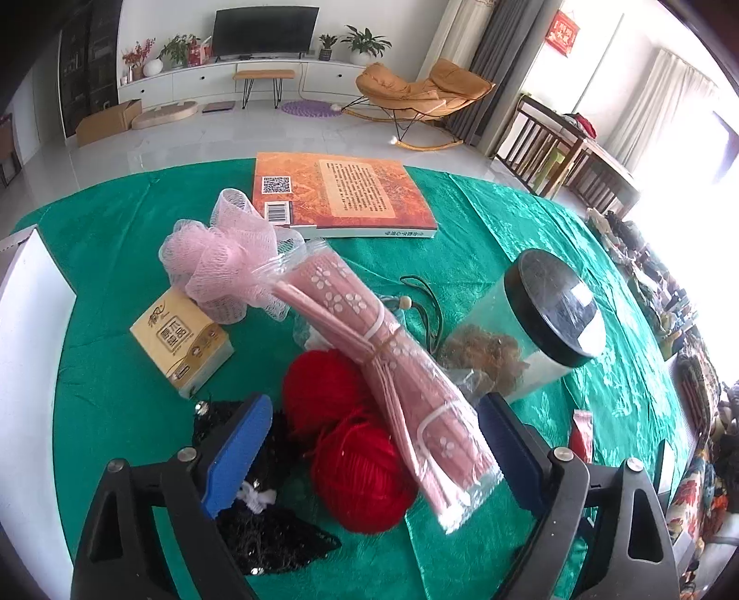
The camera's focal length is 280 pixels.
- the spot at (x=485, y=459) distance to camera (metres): 0.147
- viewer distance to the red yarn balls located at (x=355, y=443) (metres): 0.135
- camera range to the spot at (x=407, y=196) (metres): 0.326
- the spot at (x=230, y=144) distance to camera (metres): 1.326
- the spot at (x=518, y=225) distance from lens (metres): 0.419
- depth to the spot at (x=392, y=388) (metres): 0.153
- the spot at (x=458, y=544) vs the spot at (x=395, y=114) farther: spot at (x=395, y=114)
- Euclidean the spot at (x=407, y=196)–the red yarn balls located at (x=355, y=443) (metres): 0.291
